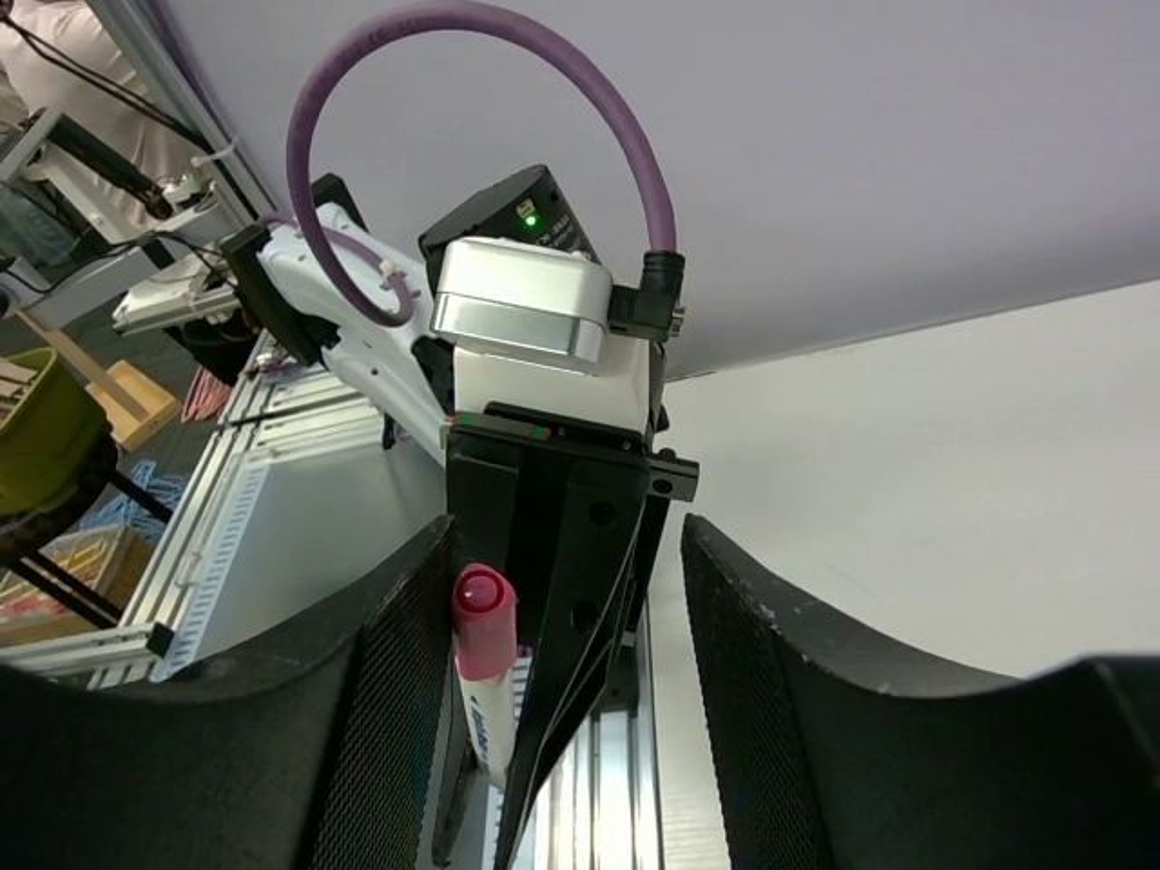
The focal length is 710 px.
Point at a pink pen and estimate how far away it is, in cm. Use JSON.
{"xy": [484, 597], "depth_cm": 13.6}
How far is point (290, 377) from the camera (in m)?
1.004
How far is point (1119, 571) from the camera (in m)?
0.503
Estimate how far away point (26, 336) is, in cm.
246.4
